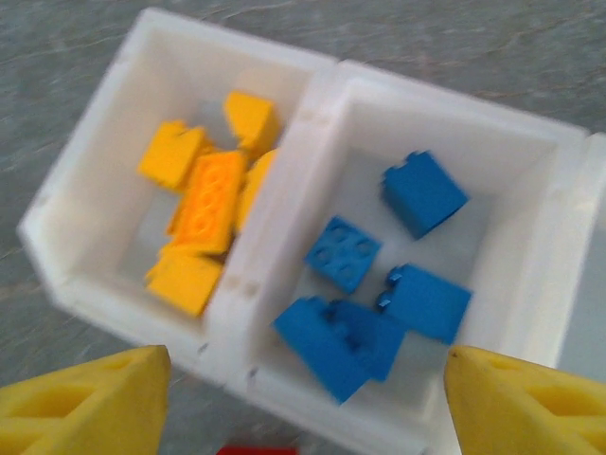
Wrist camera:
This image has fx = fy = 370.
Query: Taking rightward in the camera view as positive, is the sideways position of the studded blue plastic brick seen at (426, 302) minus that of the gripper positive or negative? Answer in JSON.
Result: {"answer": "positive"}
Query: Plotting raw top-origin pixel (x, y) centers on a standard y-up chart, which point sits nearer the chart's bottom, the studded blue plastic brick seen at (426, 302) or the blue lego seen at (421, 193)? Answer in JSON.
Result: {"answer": "the blue lego"}
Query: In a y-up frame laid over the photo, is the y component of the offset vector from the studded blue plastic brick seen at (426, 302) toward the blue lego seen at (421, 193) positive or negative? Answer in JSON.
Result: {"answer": "positive"}
